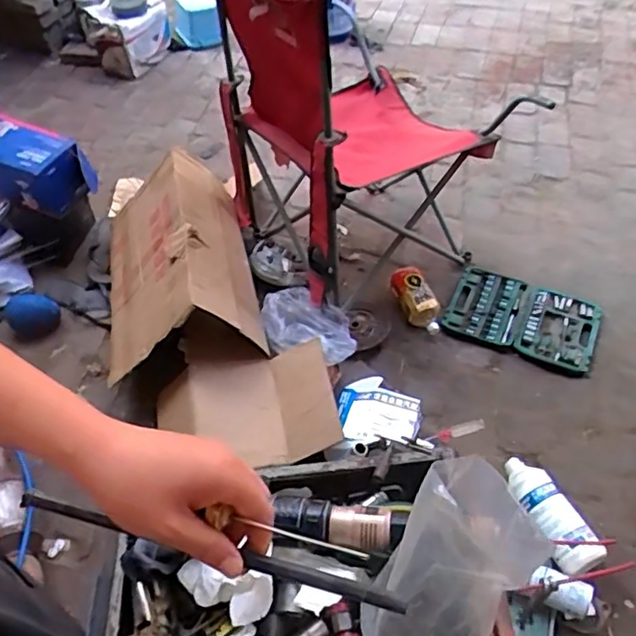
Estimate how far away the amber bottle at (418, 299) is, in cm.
172.4
